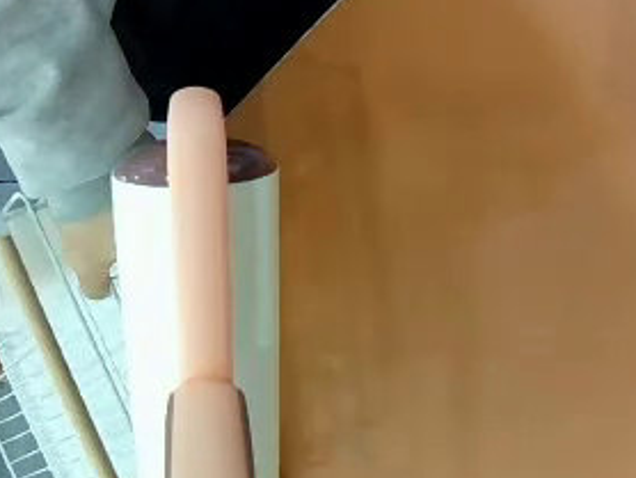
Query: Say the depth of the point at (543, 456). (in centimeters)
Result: roughly 44.9 centimeters
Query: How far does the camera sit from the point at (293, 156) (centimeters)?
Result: roughly 61.2 centimeters
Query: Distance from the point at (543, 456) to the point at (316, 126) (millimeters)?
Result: roughly 277 millimeters
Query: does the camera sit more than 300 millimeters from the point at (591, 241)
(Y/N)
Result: Y
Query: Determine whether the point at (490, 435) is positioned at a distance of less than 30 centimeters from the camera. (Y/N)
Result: N
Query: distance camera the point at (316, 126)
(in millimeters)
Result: roughly 591 millimeters
